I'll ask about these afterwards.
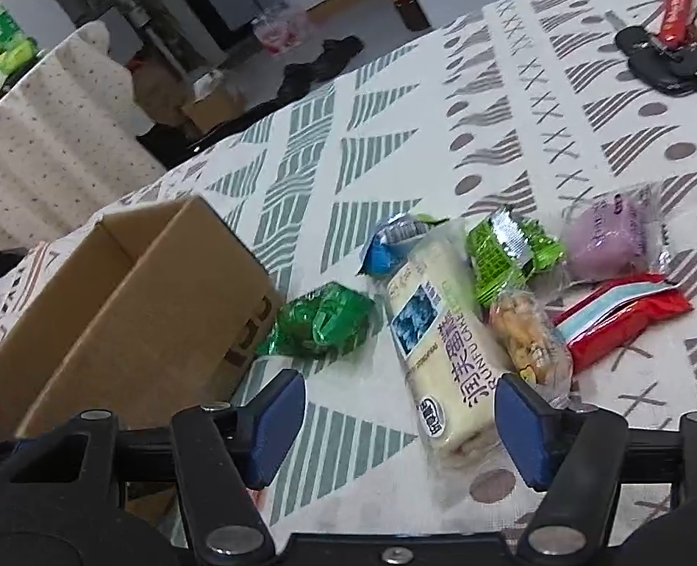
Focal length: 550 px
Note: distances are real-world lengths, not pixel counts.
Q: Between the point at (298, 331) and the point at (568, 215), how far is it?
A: 15.1 cm
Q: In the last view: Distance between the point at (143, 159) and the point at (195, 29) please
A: 259.7 cm
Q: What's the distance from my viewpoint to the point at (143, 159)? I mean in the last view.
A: 102.6 cm
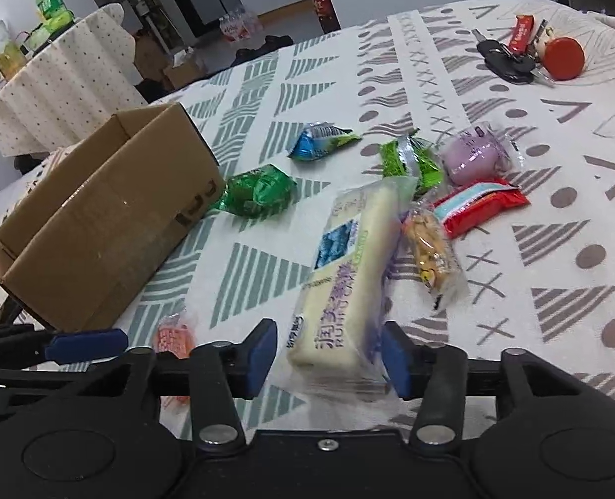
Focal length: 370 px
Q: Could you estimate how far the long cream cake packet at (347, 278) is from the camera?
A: 14.4 cm
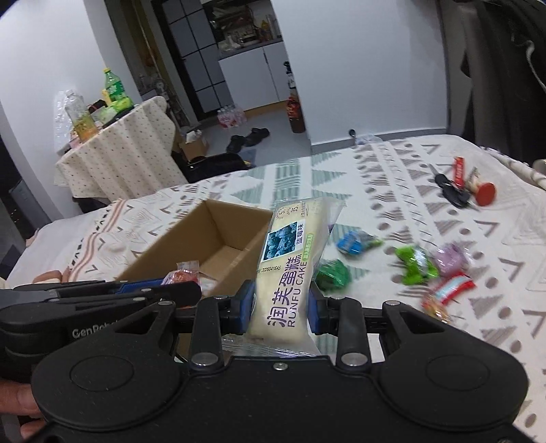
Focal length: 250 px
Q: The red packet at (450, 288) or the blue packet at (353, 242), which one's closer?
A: the red packet
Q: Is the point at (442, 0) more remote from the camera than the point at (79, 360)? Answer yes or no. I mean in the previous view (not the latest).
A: yes
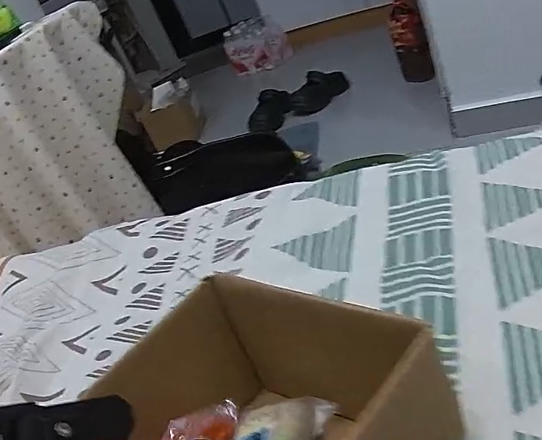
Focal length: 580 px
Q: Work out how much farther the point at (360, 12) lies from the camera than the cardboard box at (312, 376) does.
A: 221.6 cm
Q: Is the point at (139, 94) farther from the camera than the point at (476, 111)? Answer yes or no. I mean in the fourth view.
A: yes
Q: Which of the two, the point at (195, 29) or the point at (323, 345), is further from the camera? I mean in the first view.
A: the point at (195, 29)
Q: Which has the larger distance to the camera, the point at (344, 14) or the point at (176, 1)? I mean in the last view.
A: the point at (176, 1)
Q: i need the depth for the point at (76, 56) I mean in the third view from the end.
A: 74.7 cm
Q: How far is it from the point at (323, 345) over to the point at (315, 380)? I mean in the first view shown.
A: 2.8 cm
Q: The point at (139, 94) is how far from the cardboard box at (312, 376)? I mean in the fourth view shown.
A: 213.0 cm
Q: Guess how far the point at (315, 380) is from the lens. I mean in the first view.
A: 29.2 cm
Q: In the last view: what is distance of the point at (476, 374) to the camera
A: 31.8 cm
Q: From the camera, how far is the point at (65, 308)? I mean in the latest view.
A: 59.5 cm
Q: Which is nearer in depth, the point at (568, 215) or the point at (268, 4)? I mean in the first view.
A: the point at (568, 215)
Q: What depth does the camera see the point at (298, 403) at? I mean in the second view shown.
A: 17.7 cm
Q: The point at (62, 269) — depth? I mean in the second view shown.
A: 22.4 cm
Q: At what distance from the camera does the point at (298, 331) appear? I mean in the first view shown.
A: 28.5 cm
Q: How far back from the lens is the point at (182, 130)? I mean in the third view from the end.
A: 27.8 cm
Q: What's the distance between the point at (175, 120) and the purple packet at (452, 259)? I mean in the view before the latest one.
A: 338.5 cm
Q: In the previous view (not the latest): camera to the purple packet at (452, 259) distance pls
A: 26.2 cm
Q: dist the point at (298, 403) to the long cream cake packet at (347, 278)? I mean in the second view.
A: 7.7 cm
